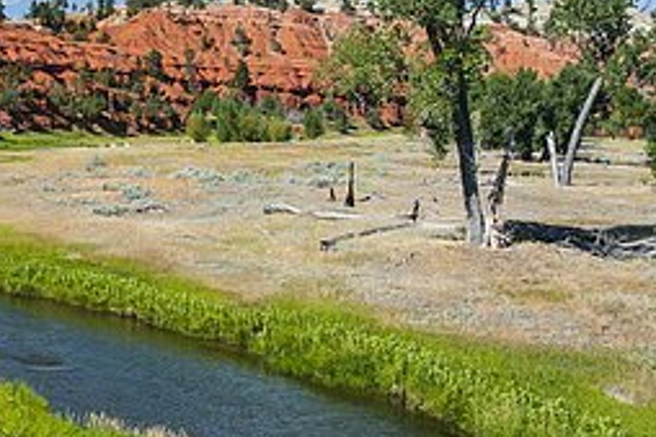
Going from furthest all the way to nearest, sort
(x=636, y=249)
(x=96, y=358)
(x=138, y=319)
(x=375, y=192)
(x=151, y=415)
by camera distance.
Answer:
(x=375, y=192), (x=636, y=249), (x=138, y=319), (x=96, y=358), (x=151, y=415)

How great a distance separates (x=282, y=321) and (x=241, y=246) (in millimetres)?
15922

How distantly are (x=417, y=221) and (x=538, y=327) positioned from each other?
23.6 m

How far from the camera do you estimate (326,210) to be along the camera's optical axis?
6511 centimetres

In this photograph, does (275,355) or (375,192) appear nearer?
(275,355)

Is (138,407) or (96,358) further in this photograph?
(96,358)

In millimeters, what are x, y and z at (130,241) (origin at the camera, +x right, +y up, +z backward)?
(-11377, -1381, -53451)

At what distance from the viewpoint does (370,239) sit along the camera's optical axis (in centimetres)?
5438

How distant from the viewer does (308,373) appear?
33.6 metres

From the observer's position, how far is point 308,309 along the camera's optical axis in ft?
128

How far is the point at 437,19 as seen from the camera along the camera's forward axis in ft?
153

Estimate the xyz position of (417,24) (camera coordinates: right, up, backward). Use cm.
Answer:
(435, 971, -4783)

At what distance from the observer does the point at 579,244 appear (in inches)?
2158

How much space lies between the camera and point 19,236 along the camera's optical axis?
55.3 m

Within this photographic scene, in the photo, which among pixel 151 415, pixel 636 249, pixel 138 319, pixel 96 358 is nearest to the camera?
pixel 151 415

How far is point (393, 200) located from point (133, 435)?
178 ft

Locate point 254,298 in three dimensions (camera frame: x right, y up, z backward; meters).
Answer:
(-3.23, -3.43, -40.89)

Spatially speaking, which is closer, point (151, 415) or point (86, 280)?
point (151, 415)

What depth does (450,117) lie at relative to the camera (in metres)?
50.6

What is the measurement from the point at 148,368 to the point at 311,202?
39802 millimetres

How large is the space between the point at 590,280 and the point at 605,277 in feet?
3.54

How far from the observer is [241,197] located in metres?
74.2

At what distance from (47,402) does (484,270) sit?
24.7m
